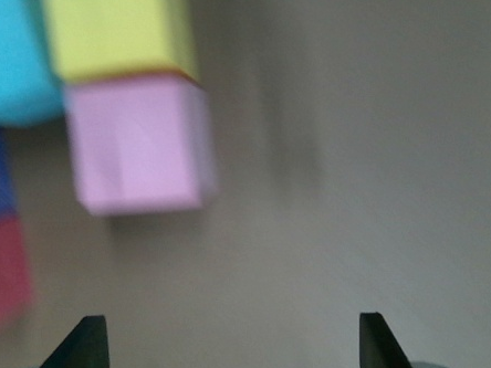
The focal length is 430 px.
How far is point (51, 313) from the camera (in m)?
0.288
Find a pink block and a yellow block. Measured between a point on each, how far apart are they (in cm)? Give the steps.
Pink block: pixel (138, 128), depth ≈ 21.3 cm
Yellow block: pixel (116, 1), depth ≈ 21.3 cm
Difference across the image ≈ 6.5 cm
Depth difference = 21.3 - 21.3 = 0.0 cm
Total distance = sqrt(difference across the image^2 + depth difference^2) = sqrt(6.5^2 + 0.0^2) = 6.5 cm
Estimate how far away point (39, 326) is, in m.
0.290
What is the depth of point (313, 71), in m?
0.268
